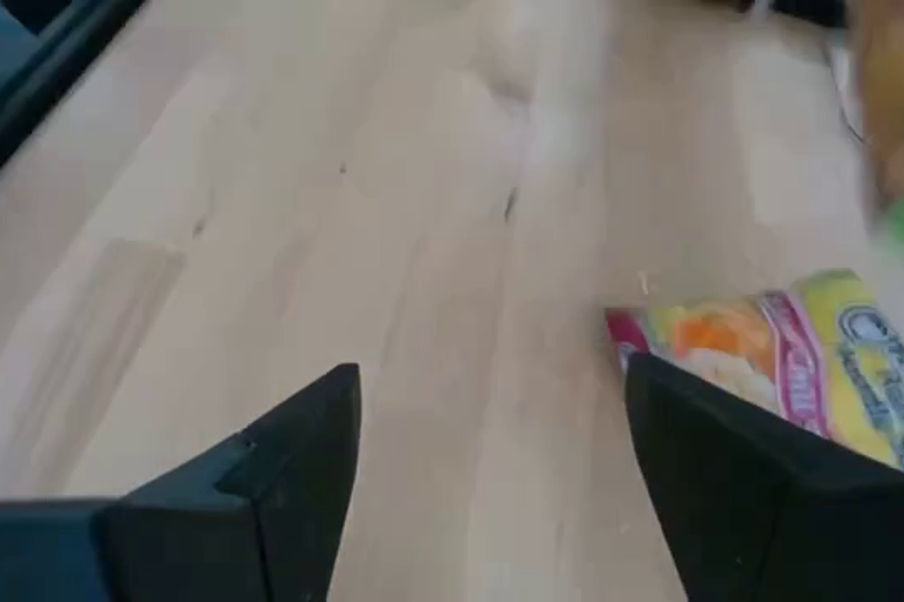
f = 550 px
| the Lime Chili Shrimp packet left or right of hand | right |
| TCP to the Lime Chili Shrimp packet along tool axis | 10 centimetres |
